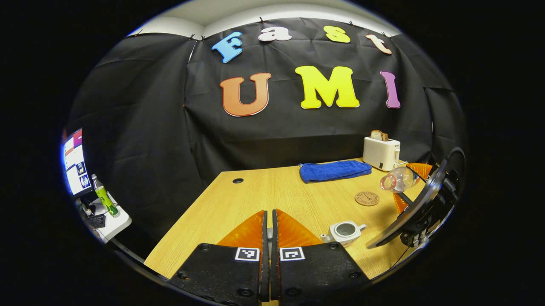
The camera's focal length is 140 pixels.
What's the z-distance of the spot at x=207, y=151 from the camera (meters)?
0.784 m
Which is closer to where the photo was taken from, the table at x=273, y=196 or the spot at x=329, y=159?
the table at x=273, y=196
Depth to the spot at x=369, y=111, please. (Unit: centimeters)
60.4 cm
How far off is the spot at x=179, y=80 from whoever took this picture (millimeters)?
611 mm
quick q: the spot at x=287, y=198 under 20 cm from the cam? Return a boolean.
false
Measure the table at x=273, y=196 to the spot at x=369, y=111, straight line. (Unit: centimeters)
74.4 cm
